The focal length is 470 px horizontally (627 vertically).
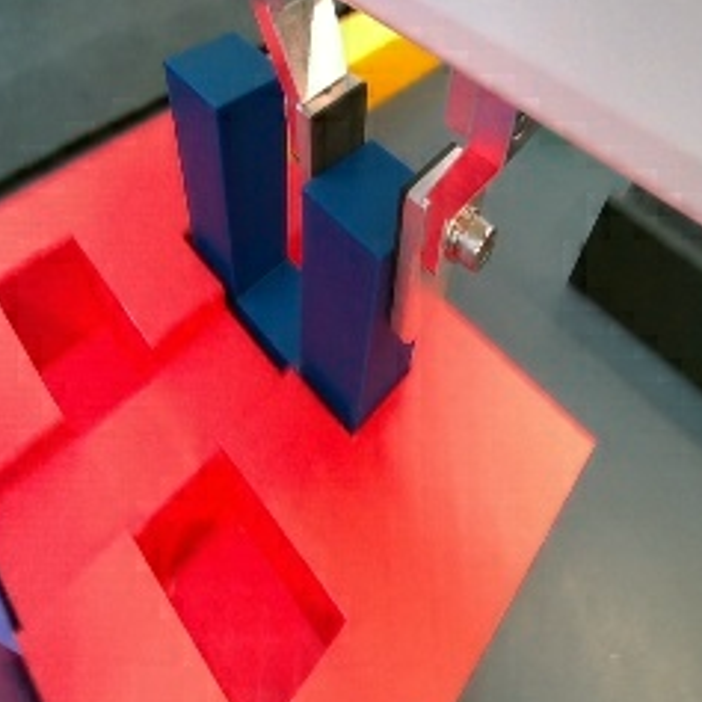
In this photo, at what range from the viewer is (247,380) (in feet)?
0.590

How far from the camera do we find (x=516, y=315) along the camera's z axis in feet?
0.886

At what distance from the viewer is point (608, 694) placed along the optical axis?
7.04 inches

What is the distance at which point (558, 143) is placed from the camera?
360 millimetres

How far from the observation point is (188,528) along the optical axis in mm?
172

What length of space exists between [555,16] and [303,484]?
0.119 meters

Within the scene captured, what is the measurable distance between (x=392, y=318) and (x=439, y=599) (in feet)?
0.212

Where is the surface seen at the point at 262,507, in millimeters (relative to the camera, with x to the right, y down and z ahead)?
(-29, 39, 151)

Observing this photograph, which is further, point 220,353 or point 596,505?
point 596,505

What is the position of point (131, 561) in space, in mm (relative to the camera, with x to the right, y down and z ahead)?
(-65, 47, 135)

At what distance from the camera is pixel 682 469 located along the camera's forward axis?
0.231m

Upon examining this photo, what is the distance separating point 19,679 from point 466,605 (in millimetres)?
124

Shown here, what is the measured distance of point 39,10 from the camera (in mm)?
285

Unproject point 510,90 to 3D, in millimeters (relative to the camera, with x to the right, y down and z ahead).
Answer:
(24, -30, 71)

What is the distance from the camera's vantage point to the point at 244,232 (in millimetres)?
187

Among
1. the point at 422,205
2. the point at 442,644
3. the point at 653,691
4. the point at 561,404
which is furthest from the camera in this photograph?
the point at 561,404

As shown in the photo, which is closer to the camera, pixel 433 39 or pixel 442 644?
pixel 433 39

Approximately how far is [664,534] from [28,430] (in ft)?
0.864

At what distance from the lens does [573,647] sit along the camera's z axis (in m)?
0.186

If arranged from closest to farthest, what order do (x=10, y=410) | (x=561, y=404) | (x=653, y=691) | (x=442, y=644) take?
(x=442, y=644), (x=10, y=410), (x=653, y=691), (x=561, y=404)

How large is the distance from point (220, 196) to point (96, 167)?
8.6cm

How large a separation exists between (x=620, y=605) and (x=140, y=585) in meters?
0.189

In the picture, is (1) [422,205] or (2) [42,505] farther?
(2) [42,505]
